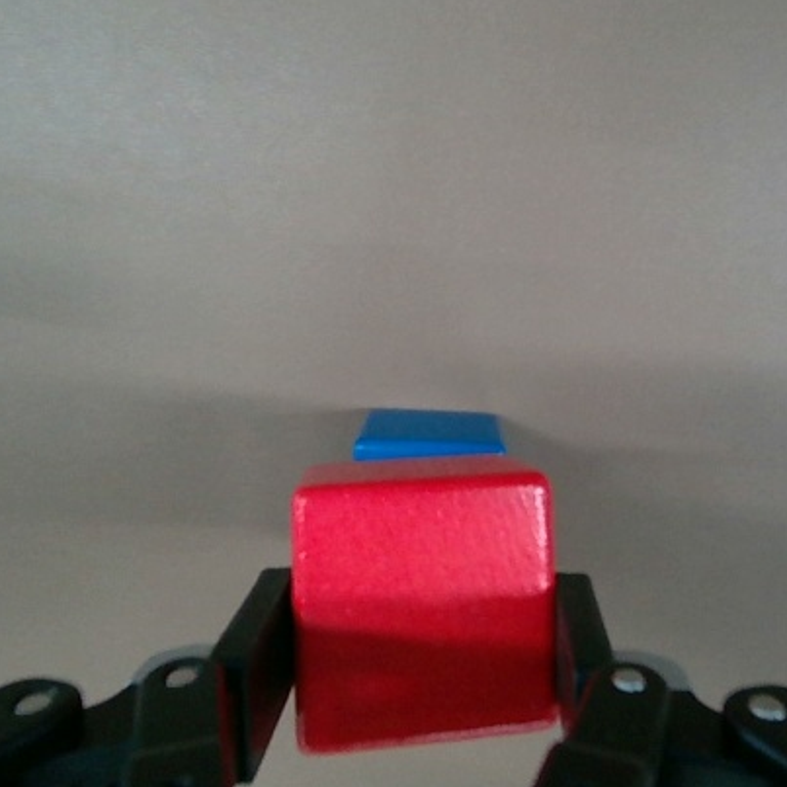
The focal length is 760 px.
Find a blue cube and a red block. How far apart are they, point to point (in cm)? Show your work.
Blue cube: at (428, 434), depth ≈ 25.9 cm
Red block: at (424, 602), depth ≈ 14.5 cm
Gap across the image ≈ 1.9 cm
Depth gap = 25.9 - 14.5 = 11.4 cm
Straight-line distance = √(gap across the image² + depth gap²) = √(1.9² + 11.4²) = 11.6 cm
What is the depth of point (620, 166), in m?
0.283
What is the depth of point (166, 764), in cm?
9.1
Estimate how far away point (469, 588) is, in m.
0.146
